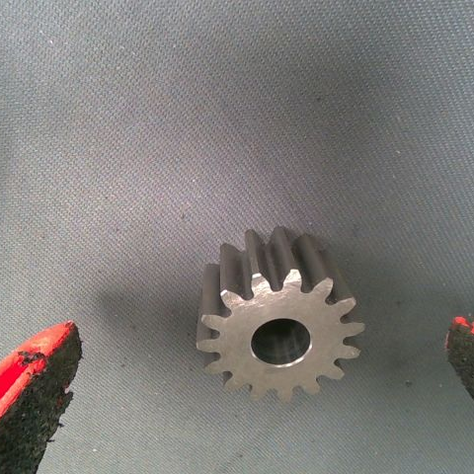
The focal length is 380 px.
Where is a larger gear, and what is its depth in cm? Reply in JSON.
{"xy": [272, 331], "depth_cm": 10.8}
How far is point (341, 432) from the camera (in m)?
0.151
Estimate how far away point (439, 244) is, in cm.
11.5
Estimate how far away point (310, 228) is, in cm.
11.2
